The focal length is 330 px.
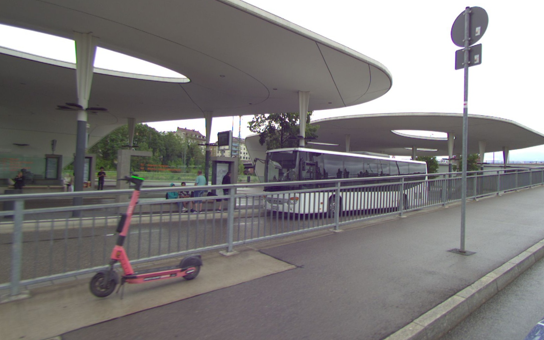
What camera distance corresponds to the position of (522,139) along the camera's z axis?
3956 centimetres

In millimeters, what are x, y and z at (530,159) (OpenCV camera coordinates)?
(59766, -2280, 74019)

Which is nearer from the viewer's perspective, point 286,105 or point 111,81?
point 111,81

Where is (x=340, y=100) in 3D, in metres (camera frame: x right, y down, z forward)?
(4.69, -4.52, 22.20)

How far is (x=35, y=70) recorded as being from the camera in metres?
19.2

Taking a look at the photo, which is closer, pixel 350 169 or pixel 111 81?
pixel 350 169

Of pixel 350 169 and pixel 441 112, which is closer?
pixel 350 169

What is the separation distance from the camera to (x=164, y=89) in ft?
73.5

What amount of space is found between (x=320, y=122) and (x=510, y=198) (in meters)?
25.0

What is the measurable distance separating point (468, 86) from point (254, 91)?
1635 cm

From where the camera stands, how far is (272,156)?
612 inches

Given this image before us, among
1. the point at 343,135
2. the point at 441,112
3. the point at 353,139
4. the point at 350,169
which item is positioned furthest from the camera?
the point at 353,139

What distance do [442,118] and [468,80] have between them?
27696 mm

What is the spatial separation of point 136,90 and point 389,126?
76.3 ft

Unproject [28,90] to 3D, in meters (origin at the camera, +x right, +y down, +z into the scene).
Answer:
(-16.27, -5.16, 22.54)

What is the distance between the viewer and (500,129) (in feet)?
110

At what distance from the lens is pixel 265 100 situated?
22.8 m

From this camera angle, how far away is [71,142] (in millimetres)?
39505

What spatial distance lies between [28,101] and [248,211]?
22320 mm

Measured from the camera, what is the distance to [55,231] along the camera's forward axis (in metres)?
10.4

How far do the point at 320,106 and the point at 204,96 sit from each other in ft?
27.4

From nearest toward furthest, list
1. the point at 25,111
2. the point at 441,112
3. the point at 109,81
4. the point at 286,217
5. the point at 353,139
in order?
1. the point at 286,217
2. the point at 109,81
3. the point at 441,112
4. the point at 25,111
5. the point at 353,139

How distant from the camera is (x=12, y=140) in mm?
36194
